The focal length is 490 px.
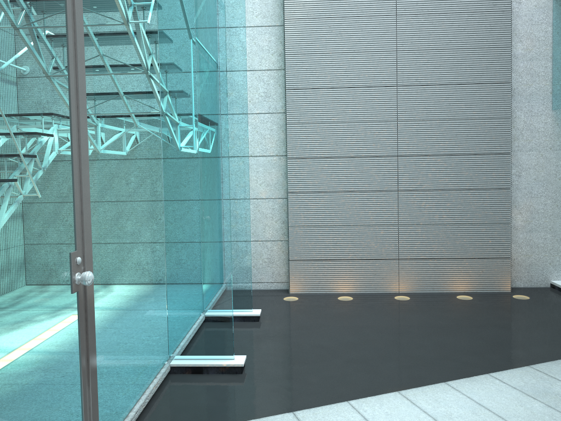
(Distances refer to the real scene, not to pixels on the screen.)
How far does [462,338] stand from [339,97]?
2.25m

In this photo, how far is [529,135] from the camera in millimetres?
4465

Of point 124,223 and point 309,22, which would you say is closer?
point 124,223

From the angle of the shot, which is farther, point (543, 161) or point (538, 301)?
point (543, 161)

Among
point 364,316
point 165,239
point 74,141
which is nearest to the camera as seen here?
point 74,141

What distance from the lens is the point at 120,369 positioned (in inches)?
81.8

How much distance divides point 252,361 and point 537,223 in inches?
122

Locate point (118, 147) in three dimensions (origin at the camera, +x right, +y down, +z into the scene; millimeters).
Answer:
(-702, -199, 2104)

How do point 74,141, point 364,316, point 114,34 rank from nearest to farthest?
point 74,141
point 114,34
point 364,316

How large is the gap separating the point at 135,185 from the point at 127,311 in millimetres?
581

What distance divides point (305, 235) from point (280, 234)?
30 centimetres

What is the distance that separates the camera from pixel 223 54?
269cm

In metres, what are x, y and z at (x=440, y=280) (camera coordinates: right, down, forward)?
(1.45, 0.78, 4.39)

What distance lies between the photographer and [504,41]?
4253mm

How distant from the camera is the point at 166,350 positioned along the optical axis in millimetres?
2748

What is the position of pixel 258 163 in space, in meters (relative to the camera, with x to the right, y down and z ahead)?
(-0.21, -0.28, 4.60)

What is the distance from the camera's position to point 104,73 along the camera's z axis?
1.97m

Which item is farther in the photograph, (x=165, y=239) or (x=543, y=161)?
(x=543, y=161)

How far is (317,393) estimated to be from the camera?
2.46 meters

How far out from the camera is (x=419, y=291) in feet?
14.4

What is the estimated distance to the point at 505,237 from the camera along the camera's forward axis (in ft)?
14.2

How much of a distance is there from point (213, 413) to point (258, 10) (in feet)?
11.7

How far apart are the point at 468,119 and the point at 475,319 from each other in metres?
1.76
